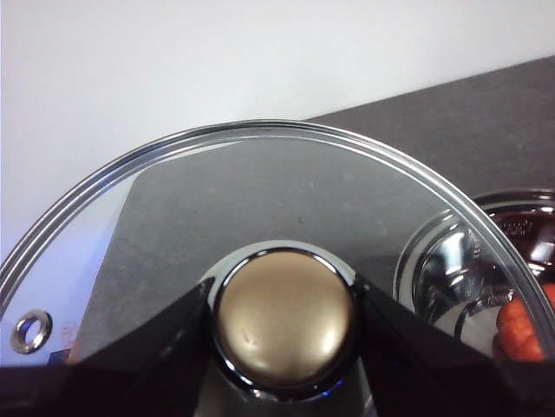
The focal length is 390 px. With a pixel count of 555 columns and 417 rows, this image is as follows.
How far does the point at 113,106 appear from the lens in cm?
78.5

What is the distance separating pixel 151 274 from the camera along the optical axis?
635 mm

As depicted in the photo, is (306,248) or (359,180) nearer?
(306,248)

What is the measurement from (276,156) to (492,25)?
456 millimetres

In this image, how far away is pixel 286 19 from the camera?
69.9cm

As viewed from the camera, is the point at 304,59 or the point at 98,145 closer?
the point at 304,59

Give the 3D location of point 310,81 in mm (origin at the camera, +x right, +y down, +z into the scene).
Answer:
(51, -251, 774)

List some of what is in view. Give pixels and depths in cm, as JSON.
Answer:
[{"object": "lid", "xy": [259, 200], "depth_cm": 69.5}]

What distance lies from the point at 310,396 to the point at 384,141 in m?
0.679

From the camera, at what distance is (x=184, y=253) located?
64.9 centimetres

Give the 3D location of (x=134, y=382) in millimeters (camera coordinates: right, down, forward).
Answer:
(-27, 32, 73)

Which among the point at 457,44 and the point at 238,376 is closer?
the point at 238,376

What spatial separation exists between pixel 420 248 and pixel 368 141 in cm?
21.6

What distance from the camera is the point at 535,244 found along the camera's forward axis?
1.326ft

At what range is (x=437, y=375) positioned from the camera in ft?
0.238

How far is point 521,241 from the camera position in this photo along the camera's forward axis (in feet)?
1.327

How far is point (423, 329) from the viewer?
9.2cm

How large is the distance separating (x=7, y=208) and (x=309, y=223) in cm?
76.2
